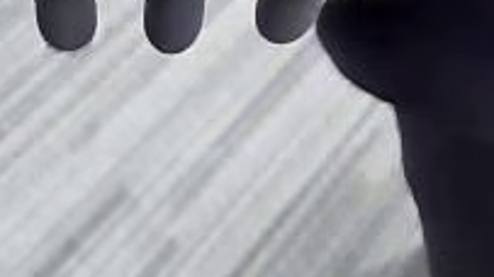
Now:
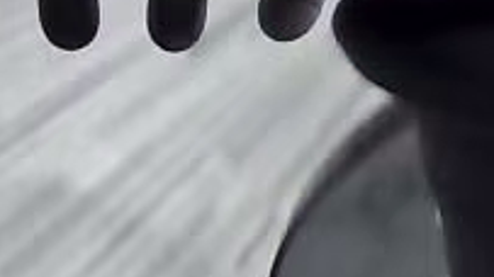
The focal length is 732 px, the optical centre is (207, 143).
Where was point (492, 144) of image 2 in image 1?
on the gripper
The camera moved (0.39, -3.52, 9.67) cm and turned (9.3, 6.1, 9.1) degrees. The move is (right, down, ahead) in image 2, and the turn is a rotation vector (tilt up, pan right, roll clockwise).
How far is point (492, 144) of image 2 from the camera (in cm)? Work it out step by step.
Match in image 1: it moves with the camera, so can't triangulate
Estimated depth: about 7.8 cm
